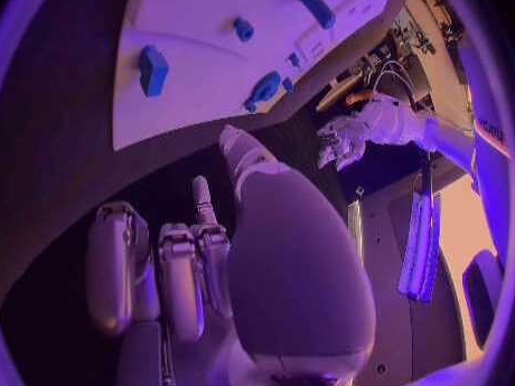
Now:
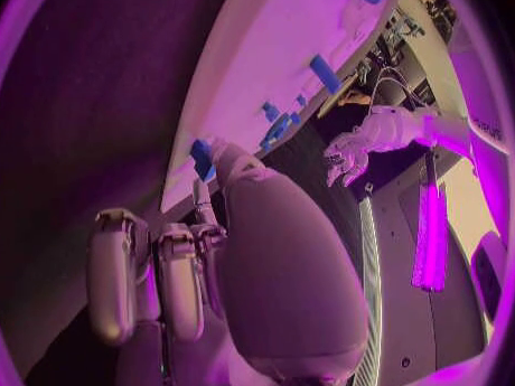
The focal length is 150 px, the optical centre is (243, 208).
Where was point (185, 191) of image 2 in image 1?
[141, 131]
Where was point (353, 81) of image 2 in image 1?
[356, 79]
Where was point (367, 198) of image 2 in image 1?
[357, 201]
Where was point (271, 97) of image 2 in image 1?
[245, 15]
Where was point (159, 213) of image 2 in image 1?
[111, 149]
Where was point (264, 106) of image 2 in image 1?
[235, 23]
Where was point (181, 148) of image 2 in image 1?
[126, 54]
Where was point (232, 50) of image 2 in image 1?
out of view
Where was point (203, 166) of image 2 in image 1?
[146, 75]
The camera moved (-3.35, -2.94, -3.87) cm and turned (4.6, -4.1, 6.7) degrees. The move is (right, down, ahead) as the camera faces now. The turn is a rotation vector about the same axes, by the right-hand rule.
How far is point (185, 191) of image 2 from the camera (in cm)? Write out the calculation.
Same point in image 1: (141, 131)
Lens distortion: too large to triangulate
Depth by eye ~ 19.0 cm
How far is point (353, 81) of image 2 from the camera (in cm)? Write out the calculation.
Same point in image 1: (356, 79)
Lens distortion: too large to triangulate
Depth by eye ~ 105.2 cm
